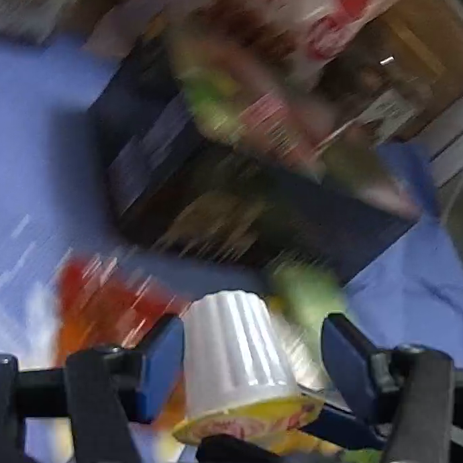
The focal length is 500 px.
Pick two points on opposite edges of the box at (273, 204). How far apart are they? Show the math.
Actual span ≈ 21.5 cm
Endpoints: (94, 104), (372, 259)
Apparent span = sqrt((372 - 94)^2 + (259 - 104)^2) = 318 px
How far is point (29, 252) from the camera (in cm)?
20.0
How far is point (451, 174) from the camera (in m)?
0.713
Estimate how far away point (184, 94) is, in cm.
22.8
